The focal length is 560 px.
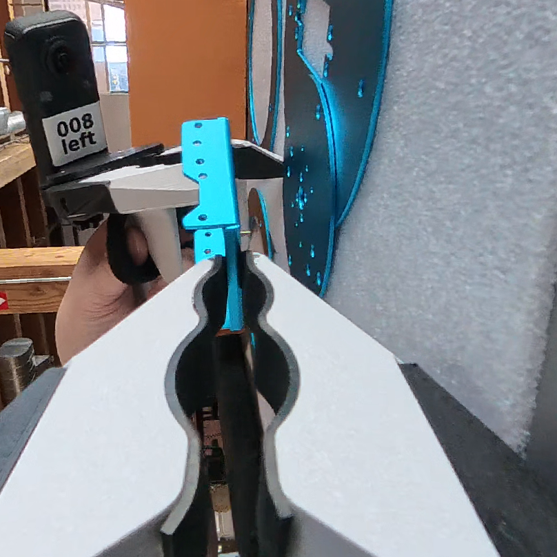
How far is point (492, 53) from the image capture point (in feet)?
0.28

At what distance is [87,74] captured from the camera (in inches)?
12.59

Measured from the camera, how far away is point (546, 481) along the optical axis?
77 millimetres

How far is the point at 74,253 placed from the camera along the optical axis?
9.328 ft

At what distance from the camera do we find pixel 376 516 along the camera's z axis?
0.07 metres

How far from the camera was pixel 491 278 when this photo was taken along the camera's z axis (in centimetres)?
8.6

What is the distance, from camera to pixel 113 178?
0.25m
